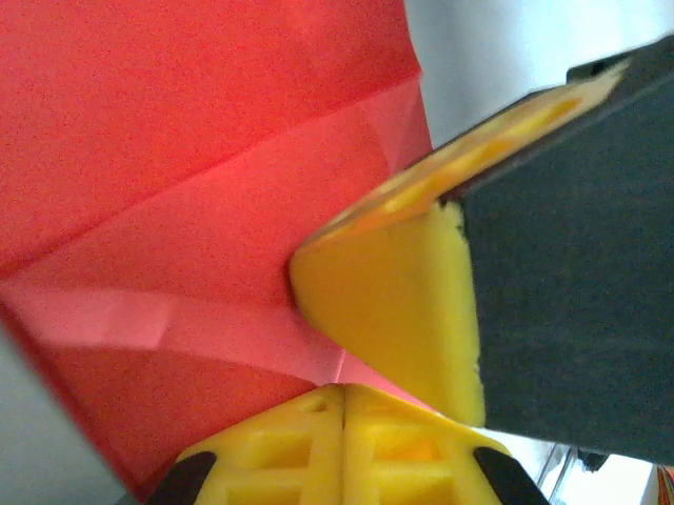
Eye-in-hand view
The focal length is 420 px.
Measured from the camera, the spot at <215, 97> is 0.067 meters away.
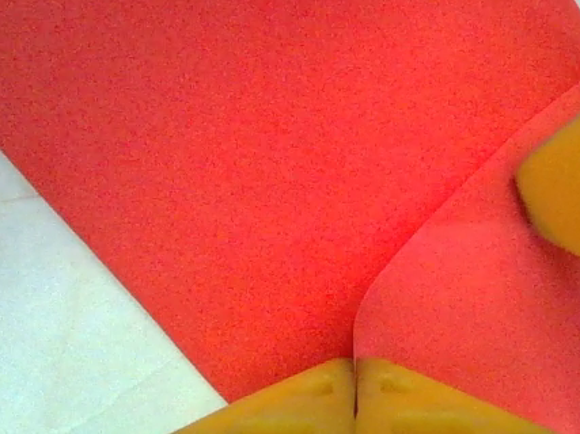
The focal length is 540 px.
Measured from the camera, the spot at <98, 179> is 0.090 meters away.
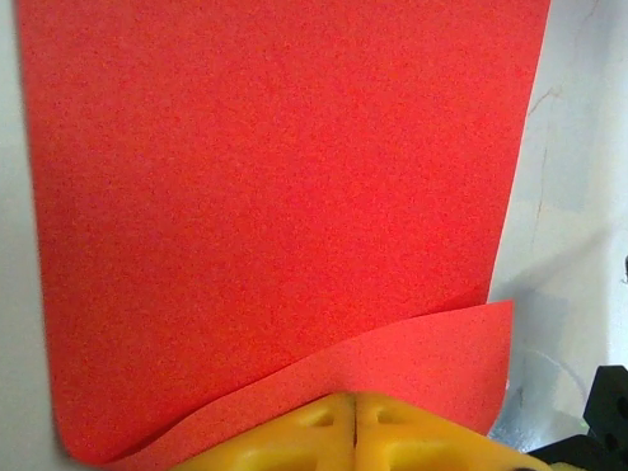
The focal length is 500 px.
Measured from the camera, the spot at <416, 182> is 0.094 meters away.
